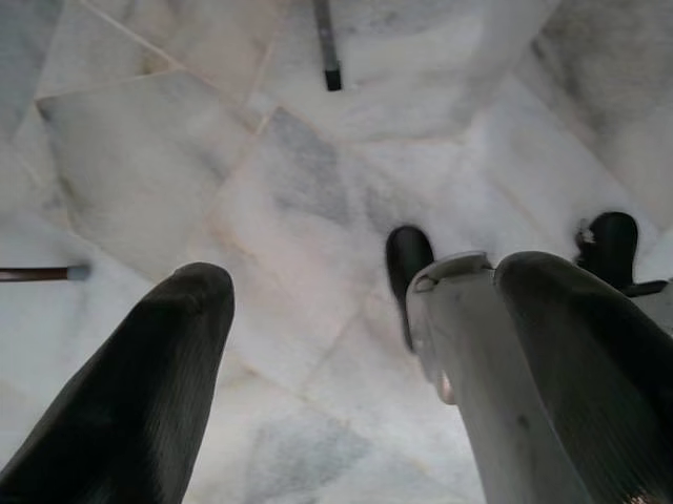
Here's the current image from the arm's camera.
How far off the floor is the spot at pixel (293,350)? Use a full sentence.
Measured up from the floor, the spot at pixel (293,350) is at 0.0 centimeters.
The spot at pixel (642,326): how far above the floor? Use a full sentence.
Measured up from the floor, the spot at pixel (642,326) is at 55.6 centimeters.
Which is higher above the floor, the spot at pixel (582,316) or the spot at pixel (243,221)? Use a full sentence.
Of the spot at pixel (582,316) and the spot at pixel (243,221), the spot at pixel (582,316) is higher.
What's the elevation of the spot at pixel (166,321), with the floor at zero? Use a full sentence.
The spot at pixel (166,321) is 55.8 centimeters above the floor.
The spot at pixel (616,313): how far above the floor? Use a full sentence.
Relative to the floor, the height of the spot at pixel (616,313) is 55.3 centimeters.
